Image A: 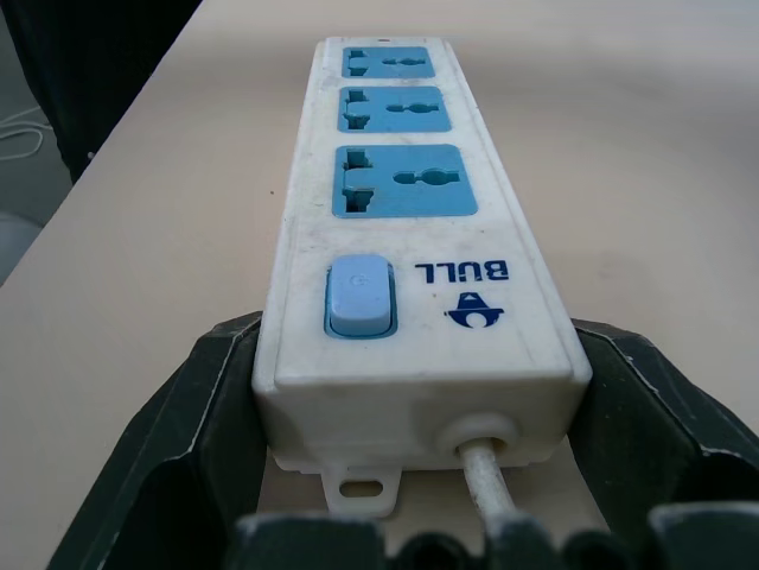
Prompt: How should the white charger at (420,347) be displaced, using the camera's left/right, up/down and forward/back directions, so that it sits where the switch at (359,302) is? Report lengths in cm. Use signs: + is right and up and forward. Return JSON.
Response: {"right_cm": -1.0, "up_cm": 0.7, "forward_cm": 0.2}

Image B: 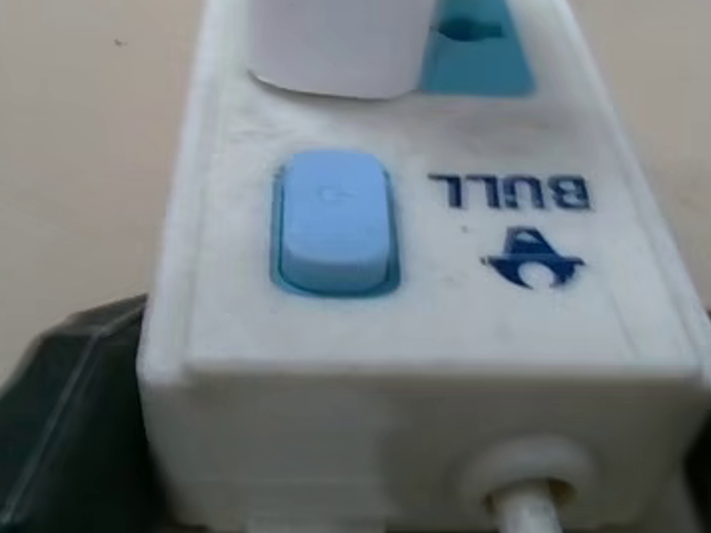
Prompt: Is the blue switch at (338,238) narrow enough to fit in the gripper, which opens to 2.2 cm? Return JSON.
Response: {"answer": true}

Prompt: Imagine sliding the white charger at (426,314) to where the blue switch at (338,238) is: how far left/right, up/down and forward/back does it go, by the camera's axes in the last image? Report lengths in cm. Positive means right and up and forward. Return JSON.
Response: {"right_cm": -0.8, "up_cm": 0.7, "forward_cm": 0.1}

